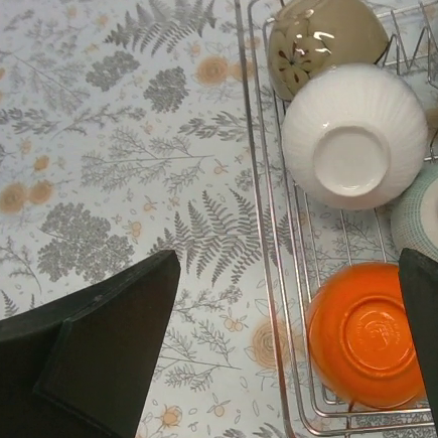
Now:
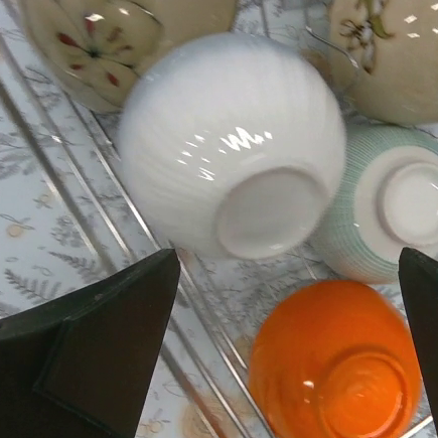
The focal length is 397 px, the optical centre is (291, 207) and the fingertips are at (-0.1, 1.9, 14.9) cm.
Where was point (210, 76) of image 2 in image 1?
[341, 75]
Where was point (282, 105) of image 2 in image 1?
[375, 95]
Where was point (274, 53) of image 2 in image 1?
[385, 75]
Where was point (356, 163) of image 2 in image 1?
[436, 172]
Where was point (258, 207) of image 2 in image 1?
[342, 152]
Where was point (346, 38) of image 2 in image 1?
out of view
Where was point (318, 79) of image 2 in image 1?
[410, 95]
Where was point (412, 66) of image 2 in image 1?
out of view
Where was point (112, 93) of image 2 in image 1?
[293, 86]
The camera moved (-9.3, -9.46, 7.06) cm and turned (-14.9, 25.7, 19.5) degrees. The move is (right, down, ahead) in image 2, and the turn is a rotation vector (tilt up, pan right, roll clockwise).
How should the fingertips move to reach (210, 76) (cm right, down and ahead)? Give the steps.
Same point in image 1: (341, 75)
Lens distortion: small
Corrected for the turn = (341, 75) rotated by (14.9, -25.7, -19.5) degrees = (74, -47)
Parallax in x = 74 − 210 = -136 px
Pixels from centre = 74 − 291 = -217 px
Depth = (focal length × move right − pixels from centre × move ahead) / parallax = (397 × (-9.3) − (-217) × 7.06) / (-136) = (-3692.1 − (-1532.02)) / (-136) = -2160.08 / (-136) = 15.9 cm
Right of the camera = (x − centre x) × depth / focal length = (210 − 291) × 15.9 / 397 = -3.2 cm
Down from the camera = (y − centre y) × depth / focal length = (76 − 207) × 15.9 / 397 = -5.2 cm
From the fingertips = (right, down, depth) − fingertips = (-3.2, -5.2, 15.9) − (-0.1, 1.9, 14.9) = (-3.1, -7.1, 1.0) cm
If I closed now, would that point be between the fingertips? no
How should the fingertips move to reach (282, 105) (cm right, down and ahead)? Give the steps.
Same point in image 1: (375, 95)
Lens distortion: small
Corrected for the turn = (375, 95) rotated by (14.9, -25.7, -19.5) degrees = (126, -27)
Parallax in x = 126 − 282 = -156 px
Pixels from centre = 126 − 291 = -165 px
Depth = (focal length × move right − pixels from centre × move ahead) / parallax = (397 × (-9.3) − (-165) × 7.06) / (-156) = (-3692.1 − (-1164.9)) / (-156) = -2527.2 / (-156) = 16.2 cm
Right of the camera = (x − centre x) × depth / focal length = (282 − 291) × 16.2 / 397 = -0.4 cm
Down from the camera = (y − centre y) × depth / focal length = (105 − 207) × 16.2 / 397 = -4.2 cm
From the fingertips = (right, down, depth) − fingertips = (-0.4, -4.2, 16.2) − (-0.1, 1.9, 14.9) = (-0.3, -6.1, 1.3) cm
If I closed now, would that point be between the fingertips? no
